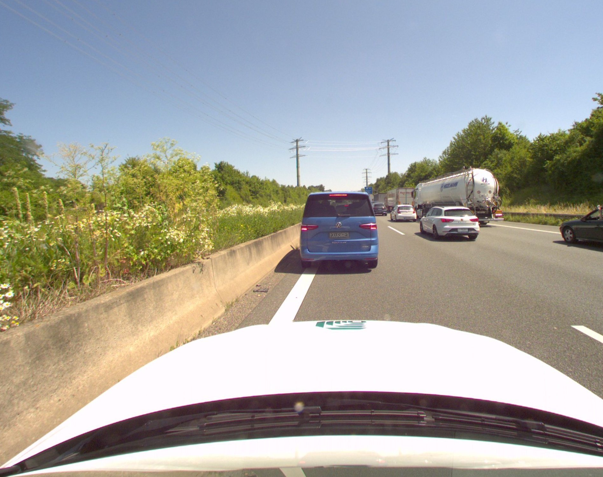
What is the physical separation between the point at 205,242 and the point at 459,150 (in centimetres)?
5713

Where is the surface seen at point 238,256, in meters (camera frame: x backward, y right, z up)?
(-5.93, -1.11, -0.29)

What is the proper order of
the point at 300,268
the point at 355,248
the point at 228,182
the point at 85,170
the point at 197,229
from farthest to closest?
the point at 228,182 > the point at 300,268 > the point at 355,248 > the point at 197,229 > the point at 85,170

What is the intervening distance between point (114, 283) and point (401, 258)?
6995 mm

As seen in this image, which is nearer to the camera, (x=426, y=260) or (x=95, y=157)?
(x=95, y=157)

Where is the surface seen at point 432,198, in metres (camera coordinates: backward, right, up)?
(-26.18, 11.70, 3.45)

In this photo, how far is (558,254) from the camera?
8259 mm

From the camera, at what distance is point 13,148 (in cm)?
4587

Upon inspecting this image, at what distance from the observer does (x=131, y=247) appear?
14.1 ft

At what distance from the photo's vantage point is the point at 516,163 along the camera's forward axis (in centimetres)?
3488

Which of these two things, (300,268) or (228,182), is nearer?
(300,268)

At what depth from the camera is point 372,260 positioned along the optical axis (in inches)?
290

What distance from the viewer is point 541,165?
29.8 m

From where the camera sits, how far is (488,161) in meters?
41.4

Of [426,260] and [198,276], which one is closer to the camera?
[198,276]

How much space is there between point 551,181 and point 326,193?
2985cm

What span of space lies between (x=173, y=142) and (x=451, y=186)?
20.7 m

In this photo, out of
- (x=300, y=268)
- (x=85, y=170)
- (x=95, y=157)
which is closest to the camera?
(x=85, y=170)

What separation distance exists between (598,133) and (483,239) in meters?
20.6

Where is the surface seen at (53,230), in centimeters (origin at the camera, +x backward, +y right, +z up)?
(-367, -262, 11)

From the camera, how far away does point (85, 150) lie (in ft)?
11.4

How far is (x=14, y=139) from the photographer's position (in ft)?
155

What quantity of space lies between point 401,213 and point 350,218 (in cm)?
1970
